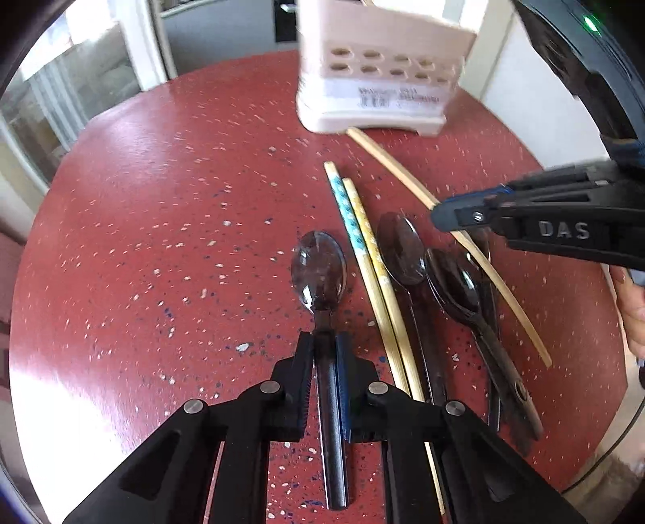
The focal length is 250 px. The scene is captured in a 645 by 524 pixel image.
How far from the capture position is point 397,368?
12.1 cm

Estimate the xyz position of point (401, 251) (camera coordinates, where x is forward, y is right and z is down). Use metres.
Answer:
(0.145, 0.046, -0.014)

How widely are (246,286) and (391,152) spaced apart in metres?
0.165

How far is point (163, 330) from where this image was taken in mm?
127

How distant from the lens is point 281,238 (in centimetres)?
15.5

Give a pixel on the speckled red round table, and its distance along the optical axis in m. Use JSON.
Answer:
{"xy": [169, 226], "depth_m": 0.157}

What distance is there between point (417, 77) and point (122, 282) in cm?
28.6

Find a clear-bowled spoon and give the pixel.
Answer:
(319, 274)

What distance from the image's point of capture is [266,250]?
151 mm

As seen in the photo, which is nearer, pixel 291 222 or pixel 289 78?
pixel 291 222

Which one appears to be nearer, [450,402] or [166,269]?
[450,402]

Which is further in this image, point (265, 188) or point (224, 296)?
point (265, 188)

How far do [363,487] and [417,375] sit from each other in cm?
7.1

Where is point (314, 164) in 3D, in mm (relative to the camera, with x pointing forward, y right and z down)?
(184, -9, -88)

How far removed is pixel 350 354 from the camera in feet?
0.312

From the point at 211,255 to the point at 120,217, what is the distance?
0.378 feet

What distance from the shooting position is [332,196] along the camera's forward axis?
17.0cm

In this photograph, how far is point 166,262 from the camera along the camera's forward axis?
14.5cm

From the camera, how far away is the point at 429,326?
0.436 ft
